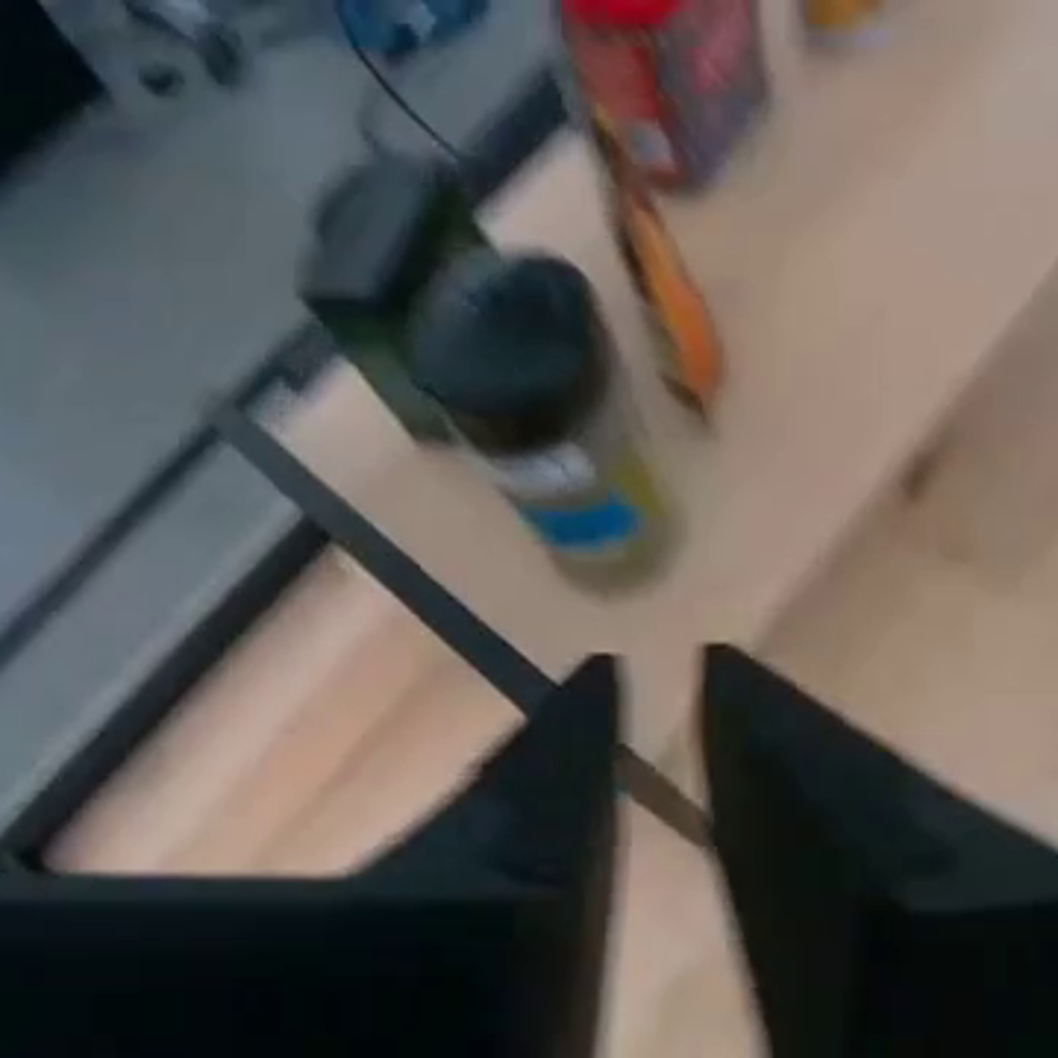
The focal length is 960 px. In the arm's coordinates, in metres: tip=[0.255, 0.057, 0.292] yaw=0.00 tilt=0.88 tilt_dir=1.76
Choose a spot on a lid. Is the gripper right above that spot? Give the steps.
Lid: at (506, 333)
Spot straight below the gripper: (777, 958)
Error right in the image ≈ -0.036 m
Error up in the image ≈ 0.106 m
Image right, in the arm's axes = (cos(yaw), sin(yaw)) = (cos(0.00), sin(0.00)) = (1.000, 0.000)
Image up, in the arm's axes = (-sin(yaw), cos(yaw)) = (0.000, 1.000)
Move = error right × image right + error up × image up = -0.036 × (1.000, 0.000) + 0.106 × (0.000, 1.000) = (-0.036, 0.106) m
Goal = tip + move = (0.255, 0.057) + (-0.036, 0.106) = (0.219, 0.163) m
Distance to move = √((-0.036)² + 0.106²) = 0.112 m
Lined up (within 0.02 m)? 0.112 ≥ 0.02, so no
